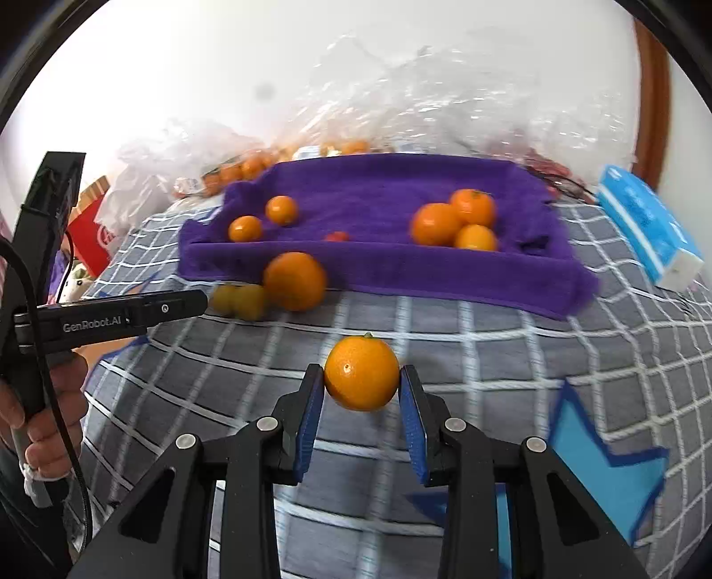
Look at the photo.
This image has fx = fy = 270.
1. depth check: the mandarin at pixel (362, 373) vs the point at (472, 441), which is farther
mandarin at pixel (362, 373)
2. Next: the checked cloth at pixel (511, 356) or the point at (257, 200), which is closer to the camera?
checked cloth at pixel (511, 356)
3. Estimate depth: the point at (293, 408). Report lengths in cm. Leave out the unit.
9
4. How far are the checked cloth at pixel (511, 356) and the mandarin at pixel (362, 373) from each other in cm? Leave out the unit.
10
